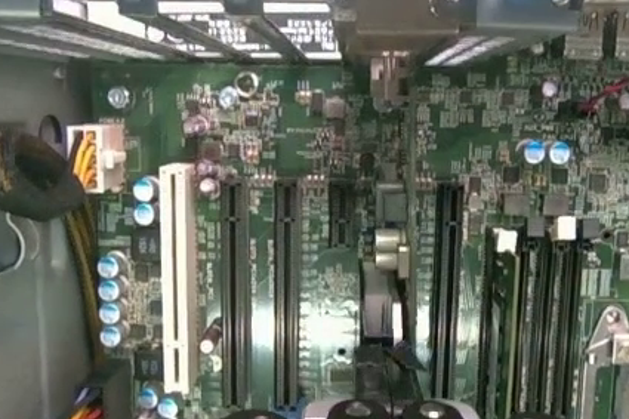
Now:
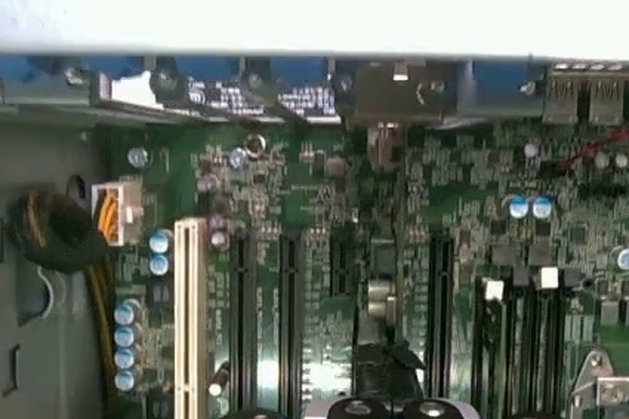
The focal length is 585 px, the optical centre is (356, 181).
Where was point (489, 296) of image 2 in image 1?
[500, 248]
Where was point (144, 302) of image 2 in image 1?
[129, 254]
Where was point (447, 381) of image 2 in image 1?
[454, 339]
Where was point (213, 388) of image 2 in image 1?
[205, 345]
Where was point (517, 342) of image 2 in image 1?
[529, 297]
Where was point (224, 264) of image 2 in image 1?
[214, 213]
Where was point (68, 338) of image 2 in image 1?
[47, 292]
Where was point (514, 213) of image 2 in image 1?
[529, 159]
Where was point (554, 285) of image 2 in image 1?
[571, 236]
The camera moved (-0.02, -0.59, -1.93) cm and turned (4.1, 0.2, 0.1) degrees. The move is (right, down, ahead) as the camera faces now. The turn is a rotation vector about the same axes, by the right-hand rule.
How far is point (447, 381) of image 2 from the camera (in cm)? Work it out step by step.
Match in image 1: (454, 339)
Lens distortion: small
Without the rotation = (454, 339) rotated by (-4.1, -0.2, -0.1) degrees = (454, 385)
Parallax in x = 454 - 447 = 7 px, too small to triangulate
Estimated depth ≈ 24.2 cm
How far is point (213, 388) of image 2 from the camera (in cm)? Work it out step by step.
Match in image 1: (205, 345)
Lens distortion: small
Without the rotation = (205, 345) rotated by (-4.1, -0.2, -0.1) degrees = (200, 392)
Parallax in x = 200 - 213 = -13 px
Pixels from centre = 200 - 356 = -156 px
Depth = (focal length × move right - pixels from centre × move ahead) / parallax = (585 × (-0.02) - (-156) × (-1.93)) / (-13) = (-11.7 - 301.08) / (-13) = -312.78 / (-13) = 24.1 cm
